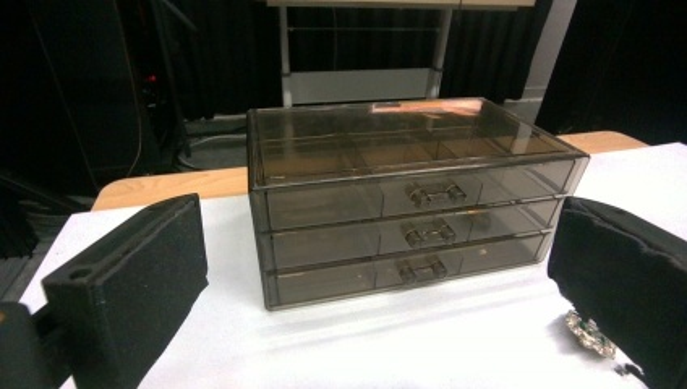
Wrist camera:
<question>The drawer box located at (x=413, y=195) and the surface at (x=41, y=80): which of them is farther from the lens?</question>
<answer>surface at (x=41, y=80)</answer>
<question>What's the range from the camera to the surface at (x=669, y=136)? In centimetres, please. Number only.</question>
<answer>105.2</answer>
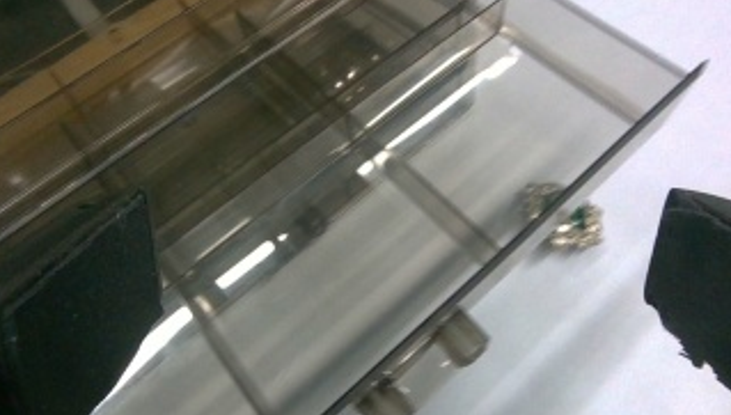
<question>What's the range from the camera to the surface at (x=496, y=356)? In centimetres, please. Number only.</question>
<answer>20.1</answer>
